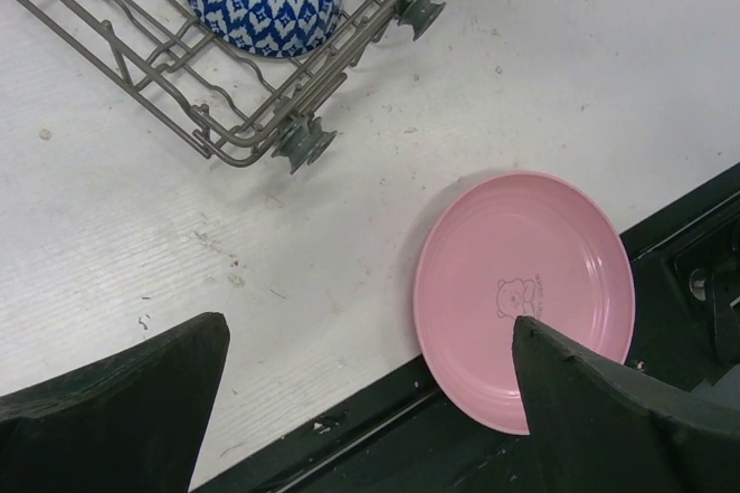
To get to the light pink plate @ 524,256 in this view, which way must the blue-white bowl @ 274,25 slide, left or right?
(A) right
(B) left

(A) right

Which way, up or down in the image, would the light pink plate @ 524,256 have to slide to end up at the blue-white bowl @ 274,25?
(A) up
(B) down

(A) up

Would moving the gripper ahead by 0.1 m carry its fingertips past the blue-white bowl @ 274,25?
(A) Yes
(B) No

(B) No

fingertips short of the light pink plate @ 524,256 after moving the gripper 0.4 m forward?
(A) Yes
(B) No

(B) No

